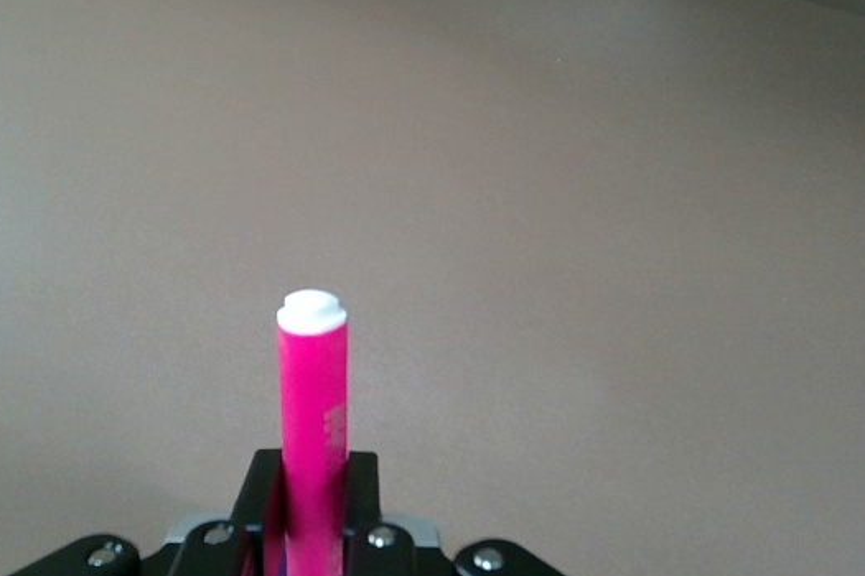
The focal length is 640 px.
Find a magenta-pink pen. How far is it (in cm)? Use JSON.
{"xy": [312, 320], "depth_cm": 12.8}
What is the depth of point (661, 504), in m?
0.266
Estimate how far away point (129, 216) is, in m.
0.352
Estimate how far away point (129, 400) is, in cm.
30.6
